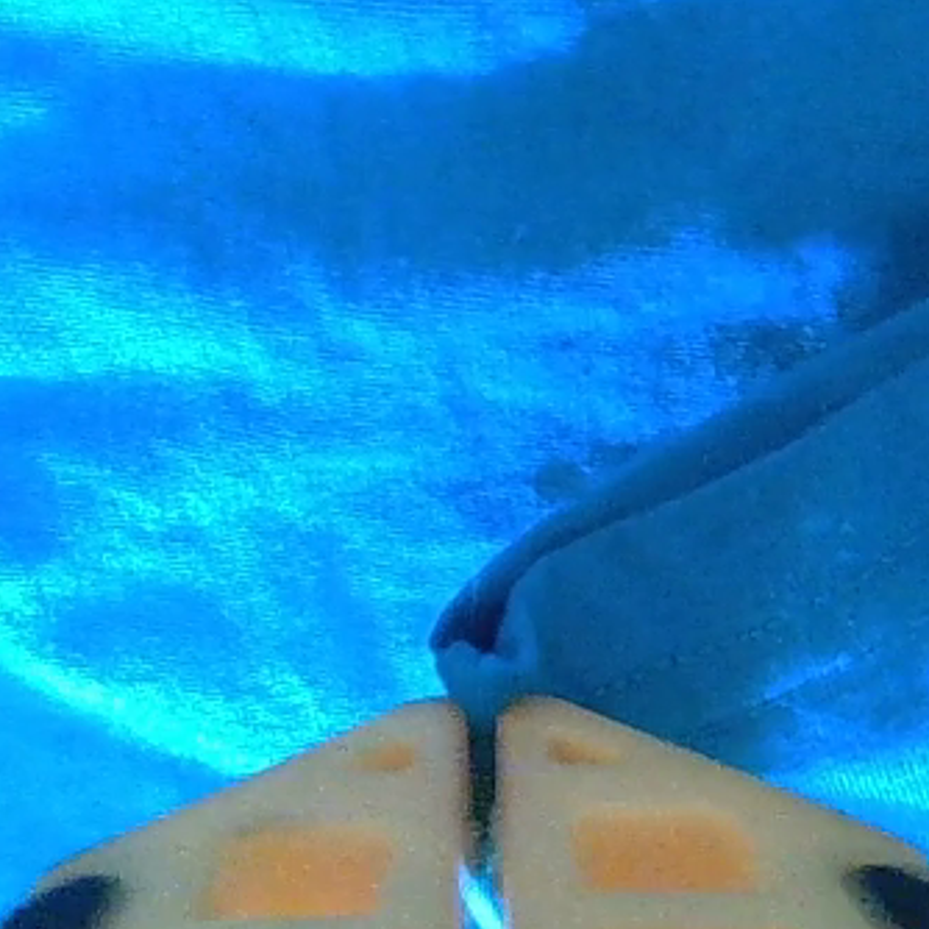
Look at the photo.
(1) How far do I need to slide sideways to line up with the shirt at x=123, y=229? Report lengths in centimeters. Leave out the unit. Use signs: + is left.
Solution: 3
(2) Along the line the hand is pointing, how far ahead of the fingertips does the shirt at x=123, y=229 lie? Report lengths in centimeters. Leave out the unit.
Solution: 3
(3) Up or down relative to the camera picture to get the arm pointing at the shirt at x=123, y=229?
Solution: up
